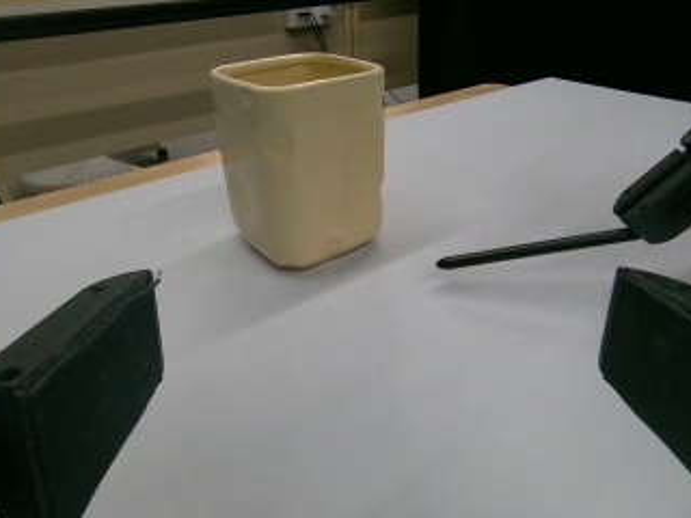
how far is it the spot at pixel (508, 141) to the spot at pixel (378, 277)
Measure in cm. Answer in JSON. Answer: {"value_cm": 27.0}
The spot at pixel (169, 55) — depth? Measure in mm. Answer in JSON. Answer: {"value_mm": 1314}
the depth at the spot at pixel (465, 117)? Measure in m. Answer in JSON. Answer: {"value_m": 0.544}
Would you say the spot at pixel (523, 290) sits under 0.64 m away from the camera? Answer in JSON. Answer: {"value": true}
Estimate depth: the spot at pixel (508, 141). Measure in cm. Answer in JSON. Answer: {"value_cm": 47.0}
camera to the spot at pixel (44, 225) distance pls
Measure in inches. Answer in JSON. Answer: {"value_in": 13.7}
